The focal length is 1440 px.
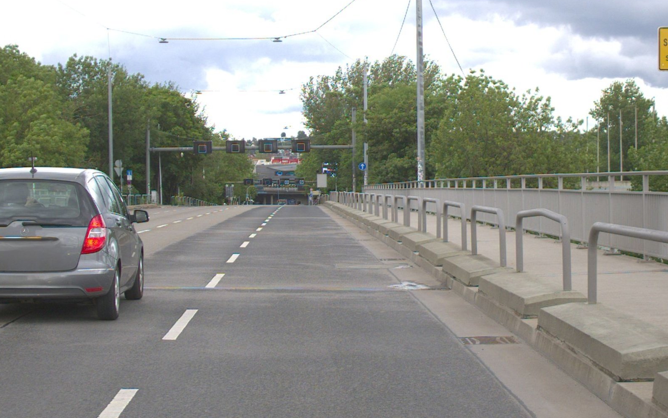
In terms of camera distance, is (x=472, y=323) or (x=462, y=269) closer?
(x=472, y=323)

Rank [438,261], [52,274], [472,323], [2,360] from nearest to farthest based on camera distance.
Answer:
[2,360] < [52,274] < [472,323] < [438,261]

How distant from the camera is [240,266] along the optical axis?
914 inches

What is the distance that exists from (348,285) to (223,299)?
292 cm

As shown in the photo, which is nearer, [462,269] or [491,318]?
[491,318]

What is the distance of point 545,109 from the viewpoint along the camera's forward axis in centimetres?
6524

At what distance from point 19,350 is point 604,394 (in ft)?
16.3

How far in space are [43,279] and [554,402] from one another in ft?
18.8

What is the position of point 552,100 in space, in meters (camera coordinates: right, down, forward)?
(9.89, -4.89, 65.09)

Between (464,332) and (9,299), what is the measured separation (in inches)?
169

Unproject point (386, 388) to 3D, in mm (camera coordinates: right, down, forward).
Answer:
(374, 1281, 10357)

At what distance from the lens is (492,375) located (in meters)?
10.9

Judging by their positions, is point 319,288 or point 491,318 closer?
point 491,318

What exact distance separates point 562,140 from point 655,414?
5511cm

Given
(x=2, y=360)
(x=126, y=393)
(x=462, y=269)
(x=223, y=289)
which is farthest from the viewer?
(x=462, y=269)

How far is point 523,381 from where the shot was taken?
34.6 feet

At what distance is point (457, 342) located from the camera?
1279 cm

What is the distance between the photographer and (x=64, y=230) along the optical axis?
13.5m

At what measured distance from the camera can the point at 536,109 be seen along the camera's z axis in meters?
64.7

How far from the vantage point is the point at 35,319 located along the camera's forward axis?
14518mm

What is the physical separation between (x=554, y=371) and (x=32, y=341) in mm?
4602

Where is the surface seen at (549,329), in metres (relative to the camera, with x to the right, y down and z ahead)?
(1.88, 1.04, 12.58)

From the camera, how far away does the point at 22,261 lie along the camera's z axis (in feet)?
44.4
